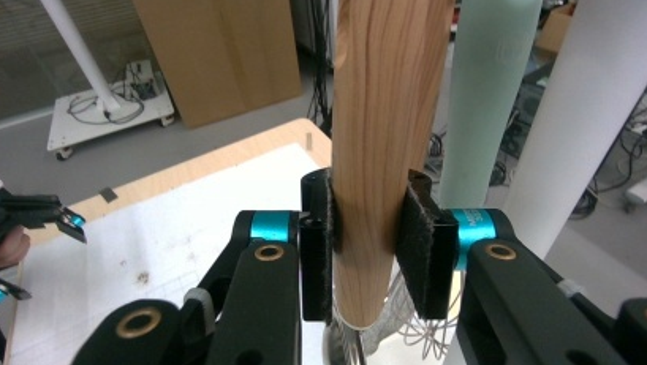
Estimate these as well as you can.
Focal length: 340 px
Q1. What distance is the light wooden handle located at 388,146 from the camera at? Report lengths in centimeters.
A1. Around 8.4 centimeters

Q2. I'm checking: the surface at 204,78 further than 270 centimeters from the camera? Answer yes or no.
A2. No

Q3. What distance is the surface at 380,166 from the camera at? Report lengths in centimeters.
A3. Around 8.6 centimeters

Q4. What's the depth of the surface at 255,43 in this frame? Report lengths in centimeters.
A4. Around 189.1 centimeters

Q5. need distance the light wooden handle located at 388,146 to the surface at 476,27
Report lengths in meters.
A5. Around 0.059 meters

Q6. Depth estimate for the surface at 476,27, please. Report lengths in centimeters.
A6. Around 10.9 centimeters

